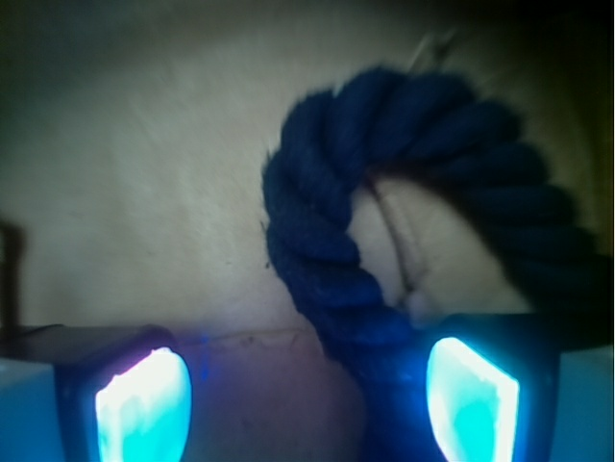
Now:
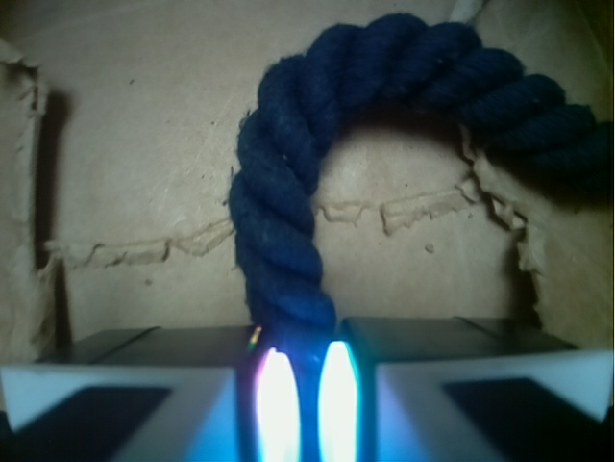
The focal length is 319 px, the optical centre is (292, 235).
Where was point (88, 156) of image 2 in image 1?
[44, 288]
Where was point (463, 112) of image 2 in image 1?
moved
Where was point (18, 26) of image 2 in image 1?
out of view
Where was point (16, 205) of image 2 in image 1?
out of view
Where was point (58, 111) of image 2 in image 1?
[14, 244]
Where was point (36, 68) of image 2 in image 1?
out of view
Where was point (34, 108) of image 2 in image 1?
out of view
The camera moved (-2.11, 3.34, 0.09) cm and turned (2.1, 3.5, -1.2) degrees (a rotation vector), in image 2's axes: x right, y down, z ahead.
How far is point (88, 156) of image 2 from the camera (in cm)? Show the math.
Same point in image 1: (44, 288)
Lens distortion: too large to triangulate
Estimated depth ≈ 7.1 cm
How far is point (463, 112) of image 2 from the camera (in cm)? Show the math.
Same point in image 1: it moved, so can't triangulate
Estimated depth ≈ 6.4 cm
